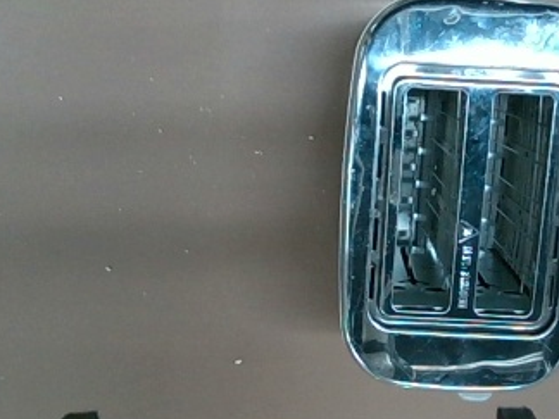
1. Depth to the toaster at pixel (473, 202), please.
42.1 cm
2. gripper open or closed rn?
It's open, with the two tips far apart at the bottom edge.
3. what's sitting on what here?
toaster on a brownish-grey surface
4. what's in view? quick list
shiny metal toaster, small pale specks, brownish-grey surface, dark gripper tips
